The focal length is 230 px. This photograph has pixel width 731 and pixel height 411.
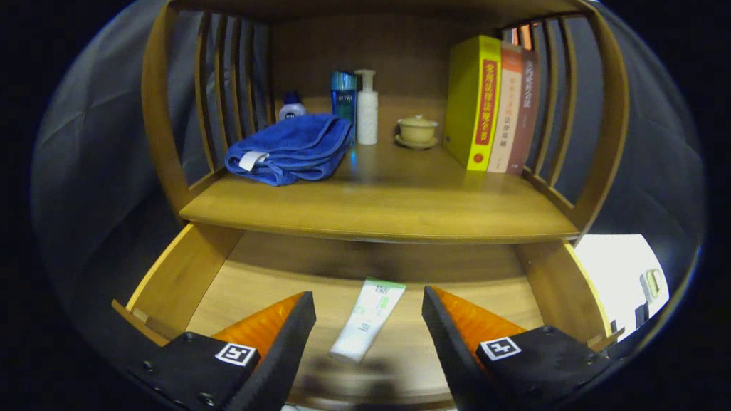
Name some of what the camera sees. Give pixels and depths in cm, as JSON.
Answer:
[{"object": "folded blue towel", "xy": [290, 149], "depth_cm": 33.1}, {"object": "saucer", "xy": [417, 146], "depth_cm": 47.4}, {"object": "small white-and-blue bottle", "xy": [291, 106], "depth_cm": 48.1}, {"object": "wooden drawer", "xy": [179, 278], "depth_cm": 23.1}, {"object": "white pump bottle", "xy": [367, 107], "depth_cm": 46.6}]

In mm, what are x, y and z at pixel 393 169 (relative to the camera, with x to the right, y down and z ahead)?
(49, -71, 392)

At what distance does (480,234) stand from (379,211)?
0.122 m

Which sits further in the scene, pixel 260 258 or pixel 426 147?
pixel 426 147

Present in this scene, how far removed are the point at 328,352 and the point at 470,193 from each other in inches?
12.22

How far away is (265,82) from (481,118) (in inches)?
19.35

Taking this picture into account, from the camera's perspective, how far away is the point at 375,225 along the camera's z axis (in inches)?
10.01

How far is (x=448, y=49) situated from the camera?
40.1 centimetres

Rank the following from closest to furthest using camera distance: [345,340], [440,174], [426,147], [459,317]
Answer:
[459,317] < [345,340] < [440,174] < [426,147]

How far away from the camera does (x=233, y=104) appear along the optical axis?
1.260 ft

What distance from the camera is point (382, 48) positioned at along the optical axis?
16.95 inches

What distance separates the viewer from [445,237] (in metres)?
0.235

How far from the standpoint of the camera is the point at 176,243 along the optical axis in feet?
0.787

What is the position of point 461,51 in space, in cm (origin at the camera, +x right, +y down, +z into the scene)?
(19.2, -35.2, 33.8)

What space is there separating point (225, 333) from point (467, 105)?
47.7 centimetres

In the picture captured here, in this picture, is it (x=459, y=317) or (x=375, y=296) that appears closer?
(x=459, y=317)

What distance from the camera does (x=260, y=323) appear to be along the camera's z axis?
0.100 meters

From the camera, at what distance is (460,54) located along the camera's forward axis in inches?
13.63
